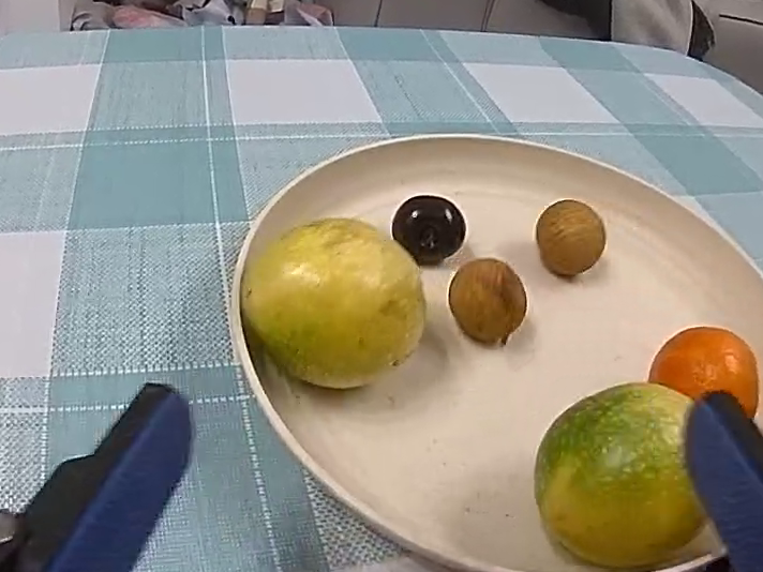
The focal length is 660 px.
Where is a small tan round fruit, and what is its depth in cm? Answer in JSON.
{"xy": [487, 294], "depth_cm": 20.6}
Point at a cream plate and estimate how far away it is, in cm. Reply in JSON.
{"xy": [428, 453], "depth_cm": 18.0}
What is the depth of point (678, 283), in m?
0.260
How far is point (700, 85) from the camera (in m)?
0.485
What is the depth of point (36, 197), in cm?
23.7
